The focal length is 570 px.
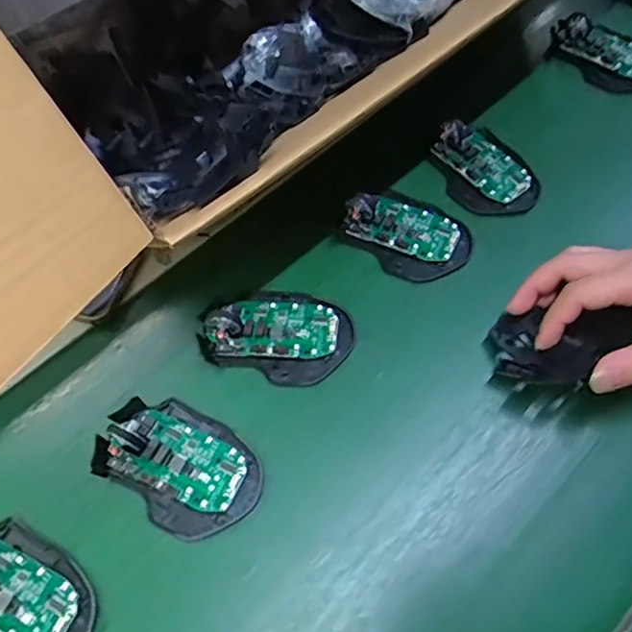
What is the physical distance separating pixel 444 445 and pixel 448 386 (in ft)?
0.151

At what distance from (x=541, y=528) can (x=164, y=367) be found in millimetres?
294

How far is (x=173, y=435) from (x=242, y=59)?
29.1 cm

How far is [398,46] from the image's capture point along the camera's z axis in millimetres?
452

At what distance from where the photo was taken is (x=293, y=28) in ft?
1.437

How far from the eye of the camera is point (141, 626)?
36.4 centimetres

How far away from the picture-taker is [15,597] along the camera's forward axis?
14.40 inches

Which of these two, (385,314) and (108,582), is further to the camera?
(385,314)

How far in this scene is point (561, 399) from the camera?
0.406 m

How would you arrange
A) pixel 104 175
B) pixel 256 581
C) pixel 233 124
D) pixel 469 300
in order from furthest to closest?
pixel 469 300
pixel 233 124
pixel 256 581
pixel 104 175

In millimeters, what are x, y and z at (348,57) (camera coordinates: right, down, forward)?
(27, -218, 472)

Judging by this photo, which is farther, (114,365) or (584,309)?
(114,365)

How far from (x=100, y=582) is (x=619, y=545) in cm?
33.9

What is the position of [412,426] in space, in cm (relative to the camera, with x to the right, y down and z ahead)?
(6.8, 7.8, 40.1)

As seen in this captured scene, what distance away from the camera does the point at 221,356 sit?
1.415ft

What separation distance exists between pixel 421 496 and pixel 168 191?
25.5 cm

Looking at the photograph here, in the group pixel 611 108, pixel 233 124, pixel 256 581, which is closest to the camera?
pixel 256 581

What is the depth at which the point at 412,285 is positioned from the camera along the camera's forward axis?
453 mm

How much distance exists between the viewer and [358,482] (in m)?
0.388

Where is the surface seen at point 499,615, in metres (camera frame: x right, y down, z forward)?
(0.127, 0.206, 0.397)

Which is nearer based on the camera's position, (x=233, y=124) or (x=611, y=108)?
(x=233, y=124)

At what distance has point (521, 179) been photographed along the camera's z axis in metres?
0.477

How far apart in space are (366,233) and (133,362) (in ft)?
0.682
